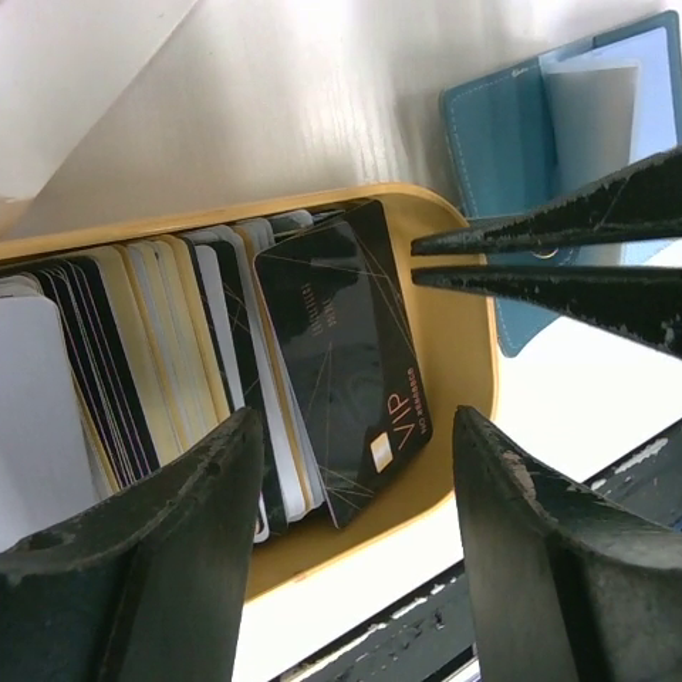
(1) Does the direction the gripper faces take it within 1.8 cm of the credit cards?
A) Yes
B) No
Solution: B) No
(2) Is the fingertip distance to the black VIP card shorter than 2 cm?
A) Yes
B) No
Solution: B) No
